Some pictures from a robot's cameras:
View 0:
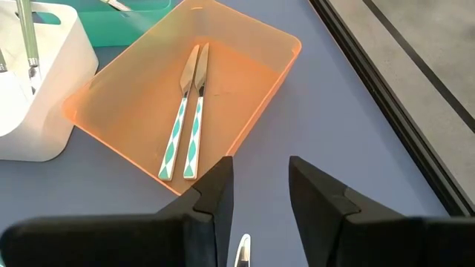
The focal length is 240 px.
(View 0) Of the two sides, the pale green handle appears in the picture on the left.
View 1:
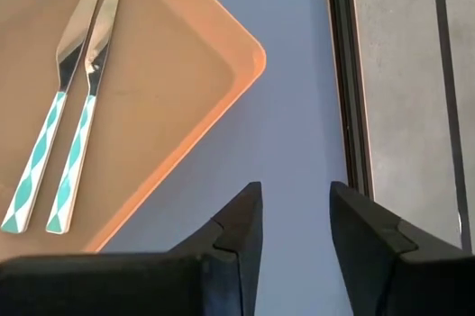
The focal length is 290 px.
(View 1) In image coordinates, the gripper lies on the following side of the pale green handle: right.
